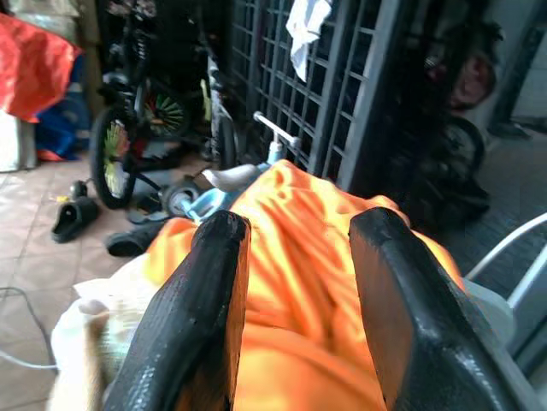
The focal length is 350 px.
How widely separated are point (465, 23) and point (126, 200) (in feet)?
4.426

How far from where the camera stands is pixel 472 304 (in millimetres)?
62

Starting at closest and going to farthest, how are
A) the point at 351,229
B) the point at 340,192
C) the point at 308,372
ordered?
the point at 351,229
the point at 308,372
the point at 340,192

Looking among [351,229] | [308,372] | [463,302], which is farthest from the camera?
[308,372]

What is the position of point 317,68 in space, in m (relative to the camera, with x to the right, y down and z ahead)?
(0.158, -0.473, 1.264)

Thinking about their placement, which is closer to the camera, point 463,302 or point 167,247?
point 463,302

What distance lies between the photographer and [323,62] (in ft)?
4.022

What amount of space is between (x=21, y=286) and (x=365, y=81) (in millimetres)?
1240

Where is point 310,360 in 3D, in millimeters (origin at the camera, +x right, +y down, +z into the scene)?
(19, 81, 177)

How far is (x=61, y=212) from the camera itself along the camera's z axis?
4.267ft

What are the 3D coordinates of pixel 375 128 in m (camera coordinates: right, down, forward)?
(0.318, -0.222, 1.092)

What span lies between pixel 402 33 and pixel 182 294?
3.648 ft

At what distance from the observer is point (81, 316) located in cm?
26.5

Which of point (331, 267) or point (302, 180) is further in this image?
point (302, 180)

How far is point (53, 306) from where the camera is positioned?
104.1 cm

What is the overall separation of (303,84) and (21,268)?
3.881ft

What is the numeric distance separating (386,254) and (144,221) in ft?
4.680

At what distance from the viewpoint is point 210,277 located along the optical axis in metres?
0.066

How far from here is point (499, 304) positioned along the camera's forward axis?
398 mm

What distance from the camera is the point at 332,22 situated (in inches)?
45.18

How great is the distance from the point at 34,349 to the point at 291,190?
989 mm

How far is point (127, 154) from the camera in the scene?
4.665 ft

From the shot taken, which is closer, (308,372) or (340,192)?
(308,372)
